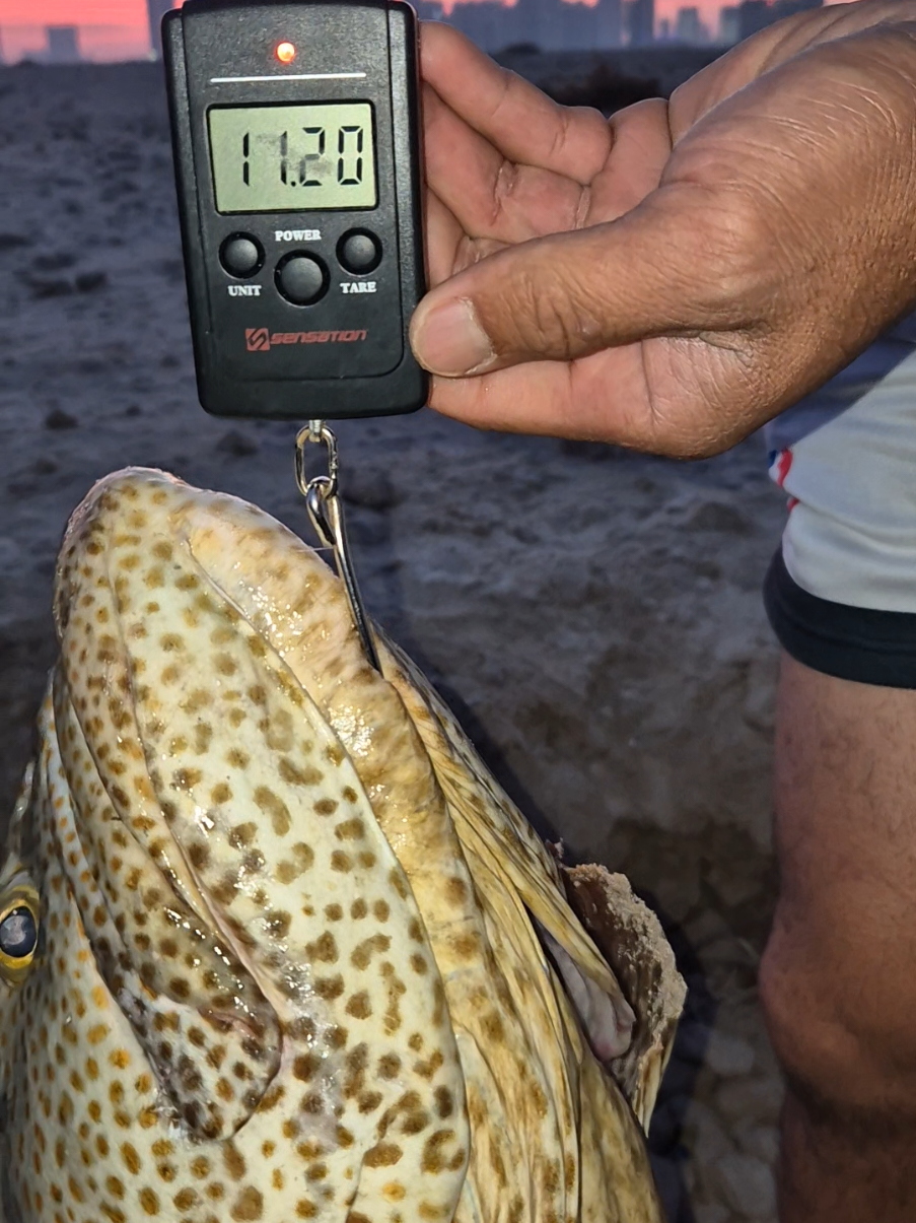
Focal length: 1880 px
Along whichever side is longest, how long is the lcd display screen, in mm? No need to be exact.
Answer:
In real life, the lcd display screen is about 42 mm long.
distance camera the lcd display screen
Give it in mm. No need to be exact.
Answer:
From the viewpoint of this photo, the lcd display screen is 487 mm away.
